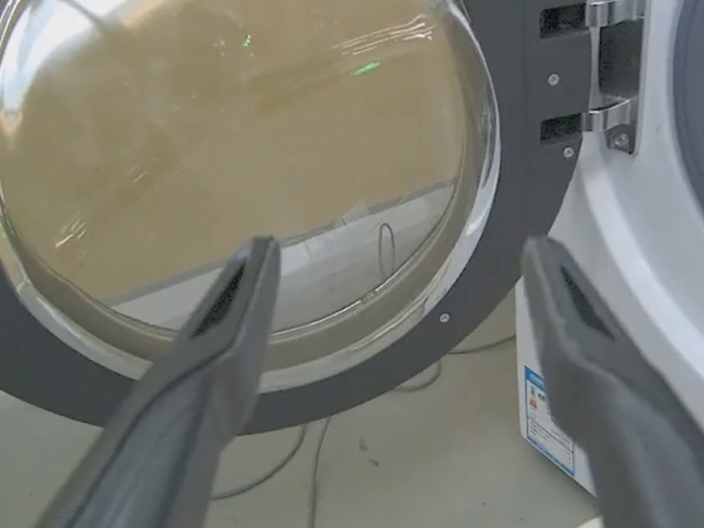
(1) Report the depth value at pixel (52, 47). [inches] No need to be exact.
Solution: 12 inches.
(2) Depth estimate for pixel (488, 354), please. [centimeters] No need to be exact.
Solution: Looks like 90 centimeters.
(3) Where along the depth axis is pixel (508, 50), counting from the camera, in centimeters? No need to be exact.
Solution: Pixel (508, 50) sits about 37 centimeters away.
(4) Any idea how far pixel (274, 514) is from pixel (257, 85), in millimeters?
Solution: ~551 millimeters
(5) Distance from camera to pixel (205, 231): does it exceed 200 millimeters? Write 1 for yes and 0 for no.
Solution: 1
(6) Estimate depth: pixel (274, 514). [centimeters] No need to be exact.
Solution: 72 centimeters from the camera.
